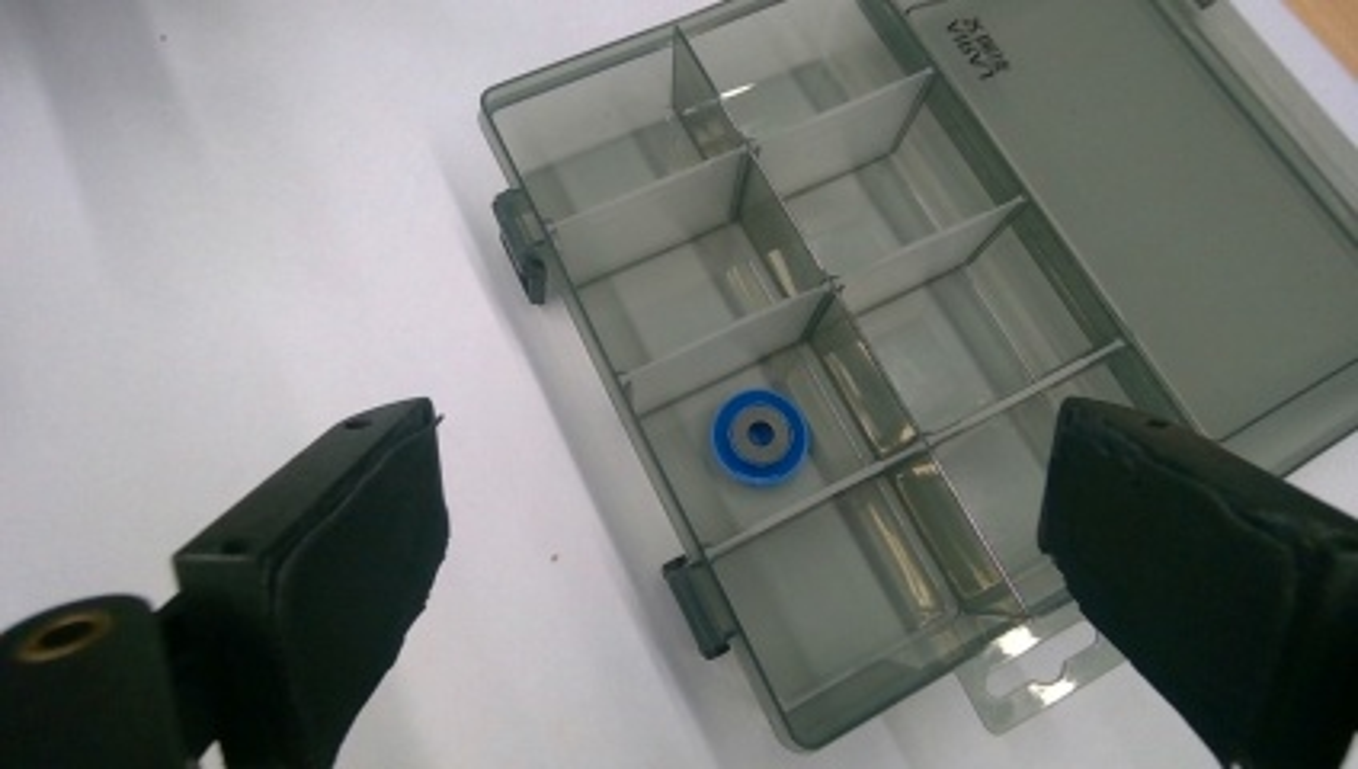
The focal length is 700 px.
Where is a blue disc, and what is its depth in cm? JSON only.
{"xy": [760, 434], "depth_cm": 21.4}
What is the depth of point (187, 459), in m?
0.210
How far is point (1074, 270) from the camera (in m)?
0.193
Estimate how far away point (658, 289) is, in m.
0.231
